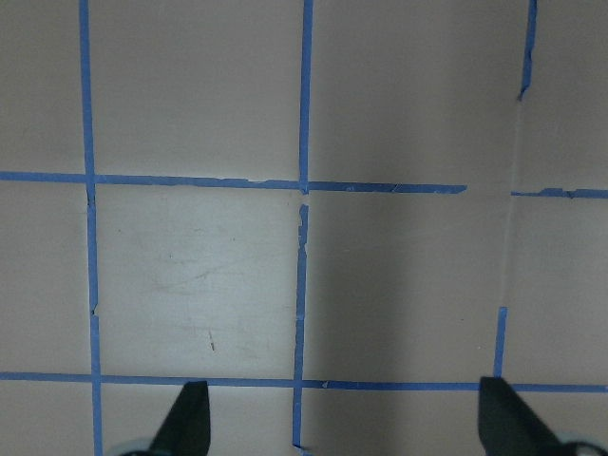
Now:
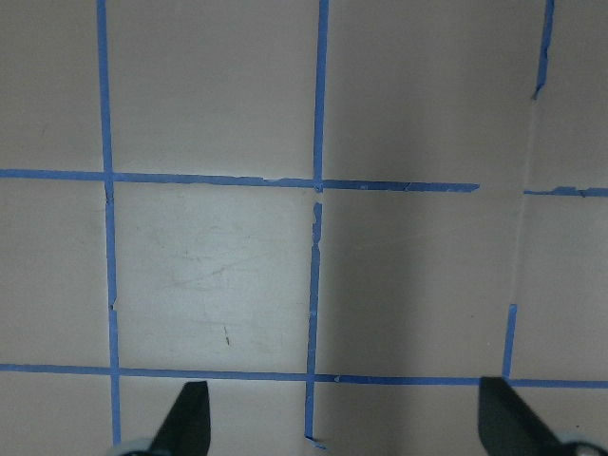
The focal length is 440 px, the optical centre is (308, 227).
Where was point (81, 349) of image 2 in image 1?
[61, 356]
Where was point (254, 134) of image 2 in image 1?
[238, 135]
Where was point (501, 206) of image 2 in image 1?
[488, 208]
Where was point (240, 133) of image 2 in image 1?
[225, 134]
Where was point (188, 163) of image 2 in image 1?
[172, 165]
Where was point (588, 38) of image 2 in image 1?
[572, 39]
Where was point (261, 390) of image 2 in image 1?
[247, 398]
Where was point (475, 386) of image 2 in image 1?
[467, 390]
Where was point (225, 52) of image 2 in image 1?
[209, 53]
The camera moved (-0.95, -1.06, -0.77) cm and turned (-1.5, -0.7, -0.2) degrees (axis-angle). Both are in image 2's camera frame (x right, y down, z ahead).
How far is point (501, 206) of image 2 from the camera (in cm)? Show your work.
In image 1: (488, 208)
Lens distortion: small
Without the rotation = (488, 208) rotated by (1.5, 0.7, 0.2) degrees = (495, 197)
Parallax in y = 197 - 206 = -9 px, too small to triangulate
Estimated depth ≈ 51.1 cm
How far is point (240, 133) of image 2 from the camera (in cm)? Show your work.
In image 1: (225, 134)
Lens distortion: small
Without the rotation = (225, 134) rotated by (1.5, 0.7, 0.2) degrees = (230, 122)
Parallax in y = 122 - 133 = -11 px
Pixels from centre = 122 - 227 = -105 px
Depth = (focal length · move down - pixels from centre · move ahead) / parallax = (440 · (-1.06) - (-105) · (-0.77)) / (-11) = (-466.4 - 80.85) / (-11) = -547.25 / (-11) = 49.8 cm
